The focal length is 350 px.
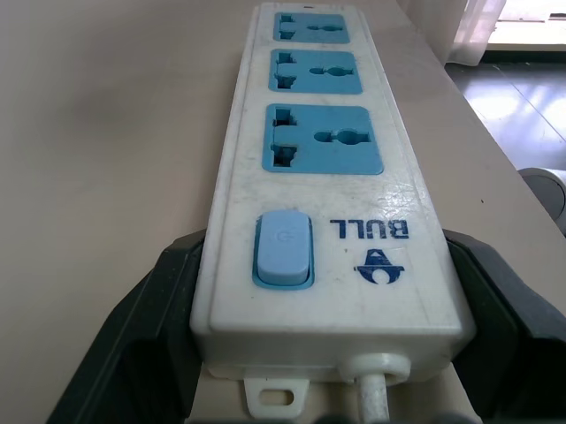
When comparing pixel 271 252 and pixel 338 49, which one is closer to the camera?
pixel 271 252

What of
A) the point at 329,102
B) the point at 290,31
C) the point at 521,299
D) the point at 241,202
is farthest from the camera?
the point at 290,31

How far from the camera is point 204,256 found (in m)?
0.075

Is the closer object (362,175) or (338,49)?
(362,175)

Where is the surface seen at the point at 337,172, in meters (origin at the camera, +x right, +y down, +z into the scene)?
(0.014, -0.011, 0.093)

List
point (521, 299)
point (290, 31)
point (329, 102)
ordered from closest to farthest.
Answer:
point (521, 299) < point (329, 102) < point (290, 31)

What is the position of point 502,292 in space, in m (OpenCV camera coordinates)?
(0.040, 0.015, 0.063)

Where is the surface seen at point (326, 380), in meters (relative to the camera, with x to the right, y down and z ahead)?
(0.011, 0.041, 0.084)

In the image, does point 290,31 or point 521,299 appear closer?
point 521,299

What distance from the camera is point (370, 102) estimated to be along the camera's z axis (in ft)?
0.384

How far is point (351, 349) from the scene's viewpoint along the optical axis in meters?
0.070

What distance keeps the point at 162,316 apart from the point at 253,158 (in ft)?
0.166

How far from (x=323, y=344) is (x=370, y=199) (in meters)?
0.037

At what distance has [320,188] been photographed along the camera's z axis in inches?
3.52

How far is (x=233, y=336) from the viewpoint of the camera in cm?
6.6

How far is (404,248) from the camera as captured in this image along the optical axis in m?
0.078

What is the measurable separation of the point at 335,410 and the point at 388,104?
9.4 cm

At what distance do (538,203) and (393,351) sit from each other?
102 millimetres

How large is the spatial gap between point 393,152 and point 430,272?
0.131 feet

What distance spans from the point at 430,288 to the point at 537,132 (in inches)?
51.60

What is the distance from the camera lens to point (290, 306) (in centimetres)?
6.8

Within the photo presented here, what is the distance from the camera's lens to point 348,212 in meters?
0.084

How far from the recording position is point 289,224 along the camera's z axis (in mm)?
79
